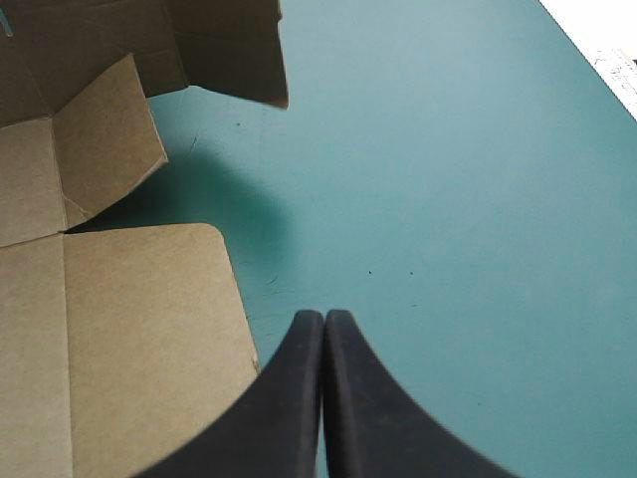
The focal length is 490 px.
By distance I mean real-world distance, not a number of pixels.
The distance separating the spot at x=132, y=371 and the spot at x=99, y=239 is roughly 9 cm.
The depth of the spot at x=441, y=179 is 36 cm.
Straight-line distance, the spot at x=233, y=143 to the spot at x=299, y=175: 6 cm.
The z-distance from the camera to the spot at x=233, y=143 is 39 cm.
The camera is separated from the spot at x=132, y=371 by 24 cm.
